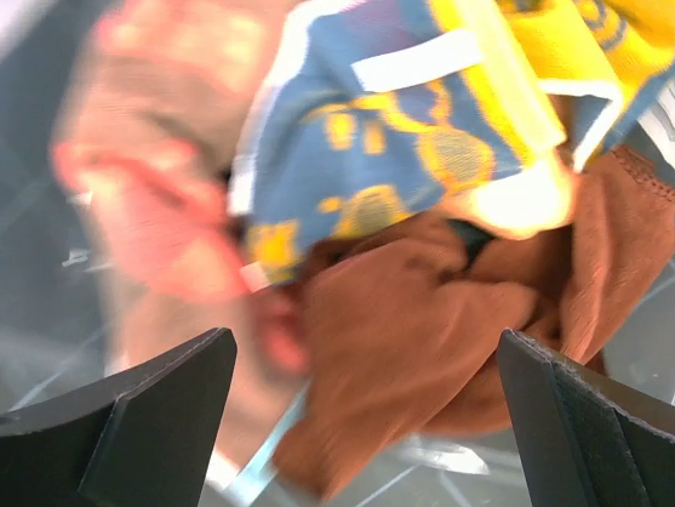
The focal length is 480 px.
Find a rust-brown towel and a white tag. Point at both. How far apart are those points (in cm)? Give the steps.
Rust-brown towel: at (404, 323), depth ≈ 21.4 cm
White tag: at (450, 52), depth ≈ 22.7 cm
Difference in the image plane ≈ 13.1 cm
Depth difference = 22.7 − 21.4 = 1.3 cm
Total distance = √(difference in the image plane² + depth difference²) = √(13.1² + 1.3²) = 13.2 cm
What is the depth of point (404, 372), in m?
0.220
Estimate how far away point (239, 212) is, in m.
0.262
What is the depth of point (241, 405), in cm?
23.7
